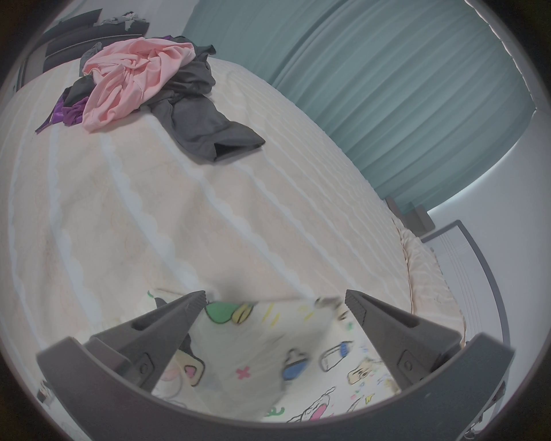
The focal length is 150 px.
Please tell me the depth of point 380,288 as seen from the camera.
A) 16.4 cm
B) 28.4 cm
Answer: B
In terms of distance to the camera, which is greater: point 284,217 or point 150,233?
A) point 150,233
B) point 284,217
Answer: B
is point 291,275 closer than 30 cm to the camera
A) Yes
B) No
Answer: A
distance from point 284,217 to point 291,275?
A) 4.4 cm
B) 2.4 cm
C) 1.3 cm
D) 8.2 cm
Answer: D
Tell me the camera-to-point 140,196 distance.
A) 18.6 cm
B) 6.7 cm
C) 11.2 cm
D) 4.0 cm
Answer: C
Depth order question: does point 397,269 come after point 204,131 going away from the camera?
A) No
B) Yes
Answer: B
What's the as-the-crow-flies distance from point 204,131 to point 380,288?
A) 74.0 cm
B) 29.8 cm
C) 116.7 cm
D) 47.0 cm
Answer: D
